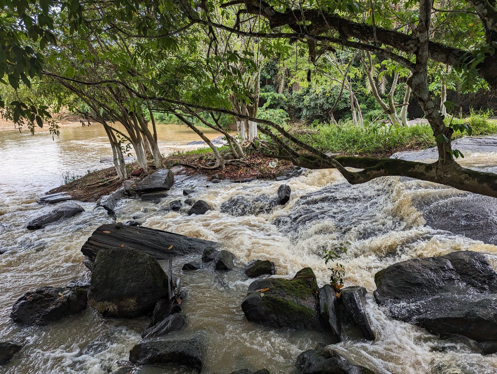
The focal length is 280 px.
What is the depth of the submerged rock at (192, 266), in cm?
479.7
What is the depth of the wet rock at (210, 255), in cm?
509.0
